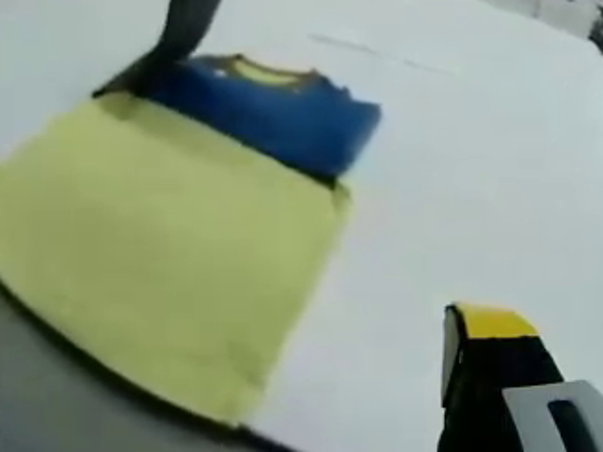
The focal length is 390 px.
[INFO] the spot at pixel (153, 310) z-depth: 10.8 in
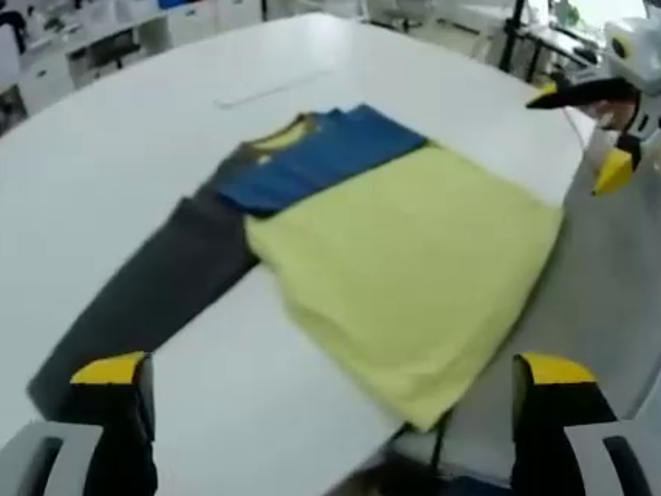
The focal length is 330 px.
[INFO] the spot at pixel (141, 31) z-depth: 83.7 in
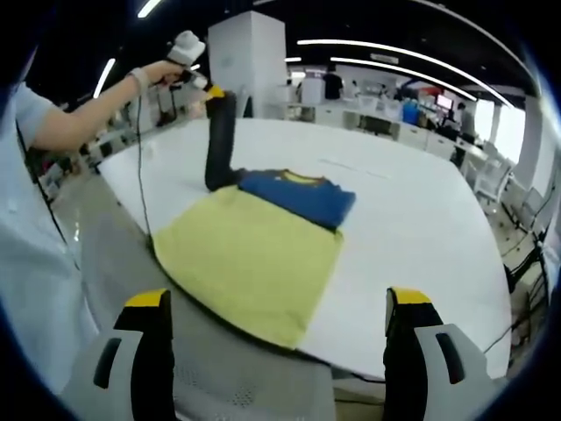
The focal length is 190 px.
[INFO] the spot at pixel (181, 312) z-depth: 9.1 in
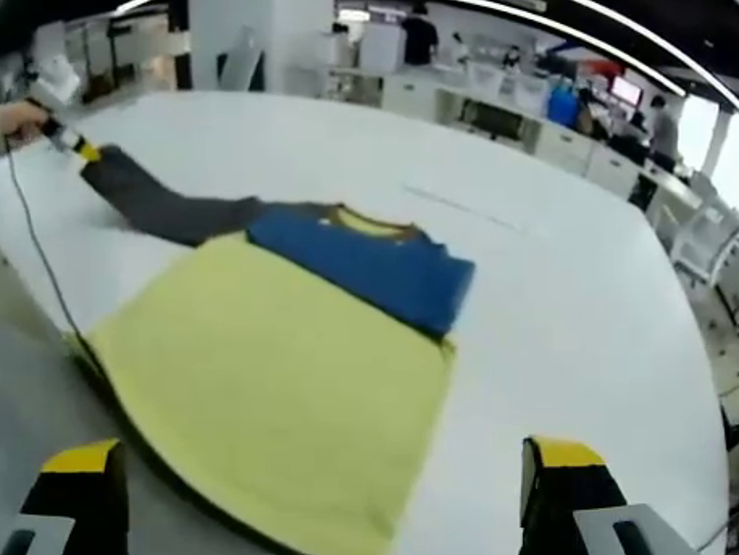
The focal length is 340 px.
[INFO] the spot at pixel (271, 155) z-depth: 28.0 in
